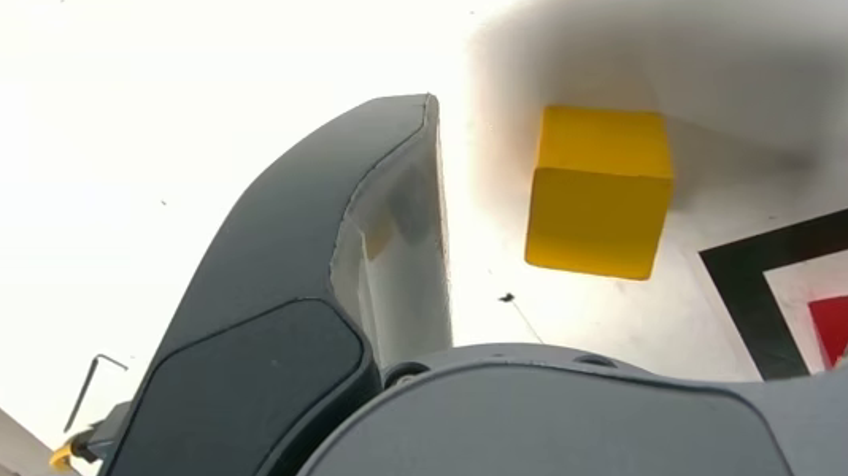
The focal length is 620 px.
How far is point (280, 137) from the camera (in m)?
0.249
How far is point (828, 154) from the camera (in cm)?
20.4
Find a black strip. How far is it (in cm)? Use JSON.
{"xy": [737, 264], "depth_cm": 23.5}
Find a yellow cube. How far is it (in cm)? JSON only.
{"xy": [602, 173], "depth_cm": 18.0}
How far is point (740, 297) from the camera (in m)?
0.243
